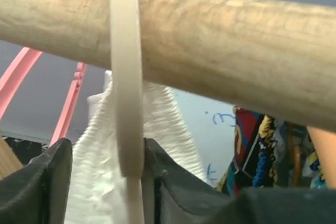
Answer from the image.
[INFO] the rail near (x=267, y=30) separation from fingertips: 4 in
